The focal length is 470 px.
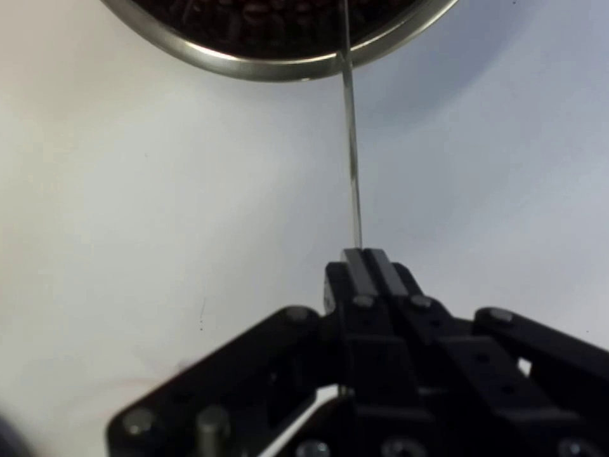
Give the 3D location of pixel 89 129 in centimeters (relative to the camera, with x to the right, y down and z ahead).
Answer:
(-13.5, -6.2, 28.4)

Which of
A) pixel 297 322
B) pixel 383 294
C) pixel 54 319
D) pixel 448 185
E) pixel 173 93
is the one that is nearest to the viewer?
pixel 297 322

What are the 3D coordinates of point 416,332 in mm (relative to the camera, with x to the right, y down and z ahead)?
(28, 26, 121)

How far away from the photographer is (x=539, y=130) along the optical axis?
28.9 cm

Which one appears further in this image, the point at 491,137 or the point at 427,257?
the point at 427,257

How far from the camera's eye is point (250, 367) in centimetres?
9.9

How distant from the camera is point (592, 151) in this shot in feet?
0.965

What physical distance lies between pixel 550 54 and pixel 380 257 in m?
0.191

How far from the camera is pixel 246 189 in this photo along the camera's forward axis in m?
0.298

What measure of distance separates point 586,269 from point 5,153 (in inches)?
15.25

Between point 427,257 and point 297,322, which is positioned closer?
point 297,322

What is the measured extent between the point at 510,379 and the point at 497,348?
0.44 inches

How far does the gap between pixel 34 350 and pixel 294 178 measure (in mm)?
234

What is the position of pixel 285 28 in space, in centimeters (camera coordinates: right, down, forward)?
(-1.0, -10.3, 24.0)

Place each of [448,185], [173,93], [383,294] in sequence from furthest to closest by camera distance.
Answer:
1. [448,185]
2. [173,93]
3. [383,294]

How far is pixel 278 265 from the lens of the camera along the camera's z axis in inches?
12.42

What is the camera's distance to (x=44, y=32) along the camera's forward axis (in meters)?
0.263

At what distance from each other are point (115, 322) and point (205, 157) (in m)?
0.140

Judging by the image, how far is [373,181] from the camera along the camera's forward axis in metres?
0.299

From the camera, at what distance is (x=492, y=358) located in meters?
0.102

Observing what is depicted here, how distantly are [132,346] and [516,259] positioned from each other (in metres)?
0.276

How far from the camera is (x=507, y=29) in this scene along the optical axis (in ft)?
0.881

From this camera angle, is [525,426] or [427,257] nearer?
[525,426]
